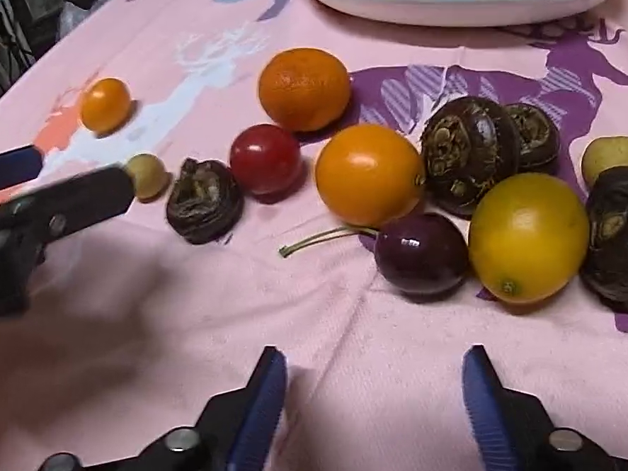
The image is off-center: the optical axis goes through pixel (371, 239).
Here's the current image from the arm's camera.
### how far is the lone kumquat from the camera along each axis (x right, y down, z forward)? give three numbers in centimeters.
(-17.7, -9.3, 23.6)

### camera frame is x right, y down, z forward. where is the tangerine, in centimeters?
(-3.2, -7.0, 18.2)

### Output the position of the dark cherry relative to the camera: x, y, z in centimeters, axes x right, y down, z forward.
(1.4, 0.3, 12.9)

